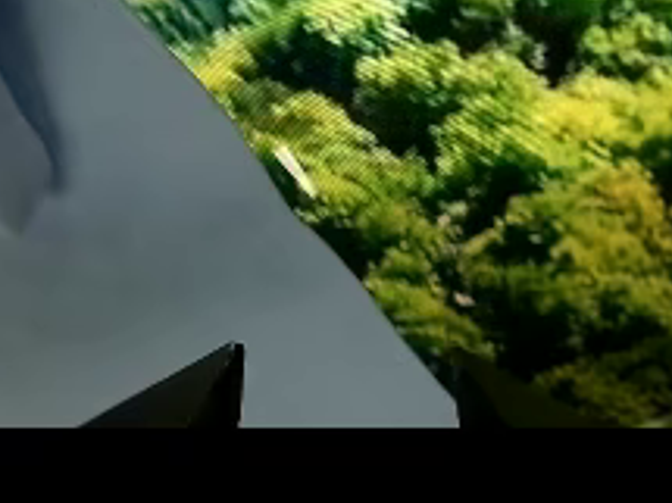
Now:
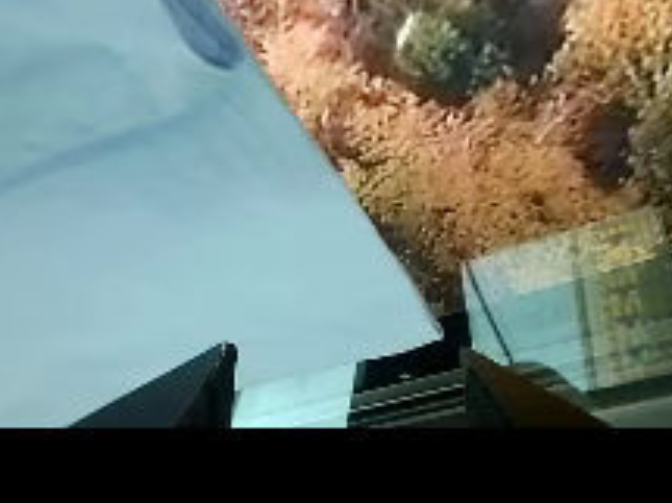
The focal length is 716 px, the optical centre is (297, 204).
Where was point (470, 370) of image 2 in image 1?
on the gripper
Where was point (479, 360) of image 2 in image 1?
on the gripper
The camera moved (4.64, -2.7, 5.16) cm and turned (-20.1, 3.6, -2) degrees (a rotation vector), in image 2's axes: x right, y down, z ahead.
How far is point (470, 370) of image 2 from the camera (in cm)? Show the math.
In image 1: it moves with the camera, so can't triangulate
Depth ≈ 15.0 cm
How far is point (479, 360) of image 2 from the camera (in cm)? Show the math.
In image 1: it moves with the camera, so can't triangulate
Depth ≈ 15.2 cm
